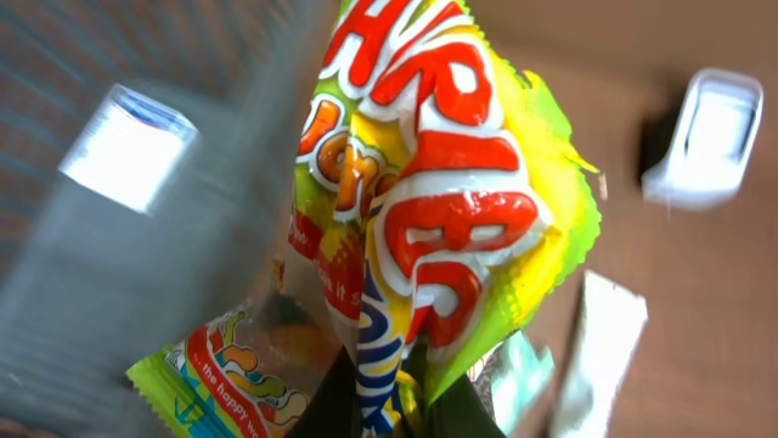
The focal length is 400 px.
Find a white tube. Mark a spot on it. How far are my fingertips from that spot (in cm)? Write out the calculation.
Where the fingertips would meet: at (386, 360), depth ≈ 9.5 cm
White tube: at (614, 314), depth ≈ 46.6 cm
Forward = object depth − fingertip depth = 46.6 − 9.5 = 37.1 cm
Right of the fingertips ≈ 26.7 cm
Down from the fingertips ≈ 7.8 cm
Distance = √(forward² + right² + down²) = √(37.1² + 26.7² + 7.8²) = 46.4 cm
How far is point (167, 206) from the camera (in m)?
0.42
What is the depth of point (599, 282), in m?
0.47
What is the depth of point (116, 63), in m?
0.45
